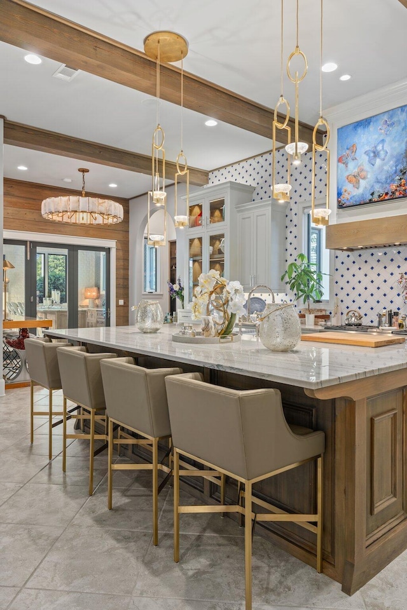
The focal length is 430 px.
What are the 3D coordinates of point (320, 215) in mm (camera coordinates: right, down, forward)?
(639, -490, 2363)

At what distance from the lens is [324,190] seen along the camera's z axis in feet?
16.1

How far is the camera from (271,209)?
17.3ft

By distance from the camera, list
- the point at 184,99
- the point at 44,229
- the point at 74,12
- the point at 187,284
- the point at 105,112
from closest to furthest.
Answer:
the point at 74,12 → the point at 184,99 → the point at 105,112 → the point at 187,284 → the point at 44,229

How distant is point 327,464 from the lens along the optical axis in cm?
179

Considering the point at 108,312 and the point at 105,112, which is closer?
the point at 105,112

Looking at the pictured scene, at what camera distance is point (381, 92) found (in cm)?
401

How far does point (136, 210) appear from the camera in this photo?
8406mm

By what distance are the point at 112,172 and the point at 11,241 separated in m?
2.16

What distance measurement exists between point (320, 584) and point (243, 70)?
12.1ft

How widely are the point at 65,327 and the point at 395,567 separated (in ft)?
22.9

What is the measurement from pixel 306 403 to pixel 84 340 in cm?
158

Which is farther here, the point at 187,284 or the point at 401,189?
the point at 187,284

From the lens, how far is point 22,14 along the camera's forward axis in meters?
2.88

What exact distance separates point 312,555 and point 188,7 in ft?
10.7

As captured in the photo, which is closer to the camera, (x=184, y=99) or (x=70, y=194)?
(x=184, y=99)

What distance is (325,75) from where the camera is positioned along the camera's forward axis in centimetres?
377

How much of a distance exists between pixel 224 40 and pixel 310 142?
6.29ft

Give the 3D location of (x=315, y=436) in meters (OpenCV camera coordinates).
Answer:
(0.44, 0.51, 1.70)

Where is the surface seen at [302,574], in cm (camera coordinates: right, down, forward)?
(41, 111, 178)

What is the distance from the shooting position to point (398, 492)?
1956mm

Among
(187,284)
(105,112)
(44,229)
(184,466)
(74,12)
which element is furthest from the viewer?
(44,229)

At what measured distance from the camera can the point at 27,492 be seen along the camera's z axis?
8.43 feet
